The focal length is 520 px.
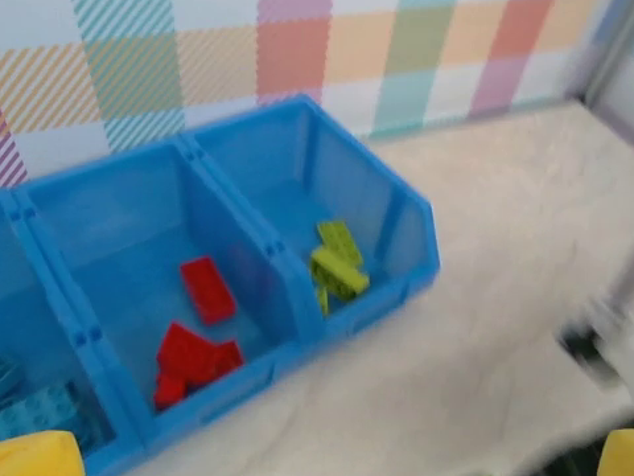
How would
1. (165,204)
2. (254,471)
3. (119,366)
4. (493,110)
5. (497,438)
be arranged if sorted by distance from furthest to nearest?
(493,110) → (165,204) → (497,438) → (254,471) → (119,366)

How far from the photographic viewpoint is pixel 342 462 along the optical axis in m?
0.422

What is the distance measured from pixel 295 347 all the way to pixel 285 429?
0.073 metres

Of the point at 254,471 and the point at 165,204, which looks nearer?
the point at 254,471

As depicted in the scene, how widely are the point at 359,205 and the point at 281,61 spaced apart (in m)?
0.198

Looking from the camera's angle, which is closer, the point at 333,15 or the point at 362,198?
the point at 362,198

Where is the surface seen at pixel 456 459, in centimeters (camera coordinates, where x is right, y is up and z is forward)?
(12.0, -19.0, 43.2)

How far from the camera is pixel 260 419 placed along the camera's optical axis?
0.440 meters

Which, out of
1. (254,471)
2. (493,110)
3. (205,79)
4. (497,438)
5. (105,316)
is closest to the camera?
(254,471)

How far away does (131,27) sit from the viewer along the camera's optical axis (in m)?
0.515

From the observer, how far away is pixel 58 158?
0.576 metres

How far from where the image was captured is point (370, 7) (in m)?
0.610

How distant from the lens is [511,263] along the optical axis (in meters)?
0.594

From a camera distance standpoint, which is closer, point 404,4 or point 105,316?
point 105,316

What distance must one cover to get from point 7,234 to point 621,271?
65.1cm

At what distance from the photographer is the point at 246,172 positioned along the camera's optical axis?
584 mm

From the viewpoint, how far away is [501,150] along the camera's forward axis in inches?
29.21

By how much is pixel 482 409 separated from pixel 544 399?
6.5 cm

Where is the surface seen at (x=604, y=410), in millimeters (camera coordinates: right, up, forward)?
(275, -165, 476)

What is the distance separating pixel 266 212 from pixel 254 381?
24.0cm

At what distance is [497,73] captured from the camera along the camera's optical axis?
781 mm

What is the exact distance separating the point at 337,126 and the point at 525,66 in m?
0.418

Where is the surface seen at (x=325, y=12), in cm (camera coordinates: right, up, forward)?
(1.0, 25.2, 59.2)
